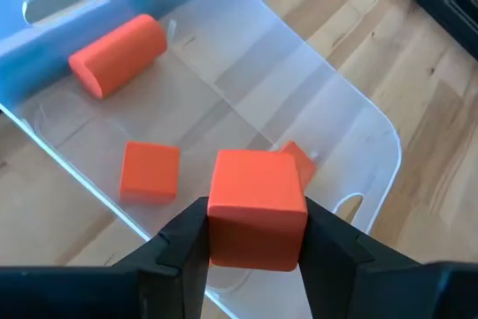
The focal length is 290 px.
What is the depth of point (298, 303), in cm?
19.7
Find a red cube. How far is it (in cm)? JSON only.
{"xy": [257, 208], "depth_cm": 8.6}
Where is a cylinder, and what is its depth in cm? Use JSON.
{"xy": [118, 54], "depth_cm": 18.2}
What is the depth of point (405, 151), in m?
0.28
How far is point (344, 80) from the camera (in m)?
0.28
